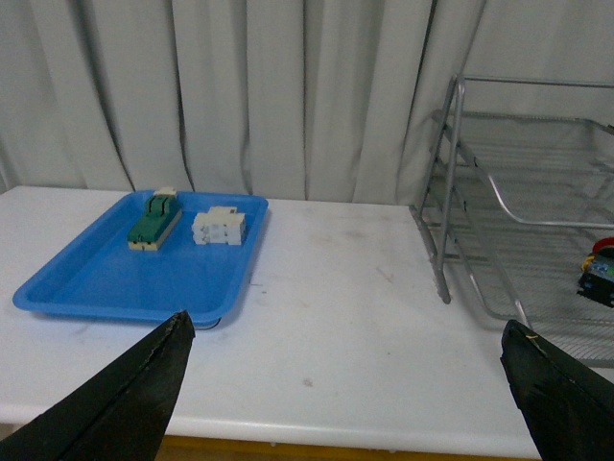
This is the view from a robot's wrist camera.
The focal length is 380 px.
With respect to the fingers, the button at pixel (598, 273) is located on the right.
Along the gripper's pointing direction, the button at pixel (598, 273) lies ahead of the fingertips by 226 millimetres.
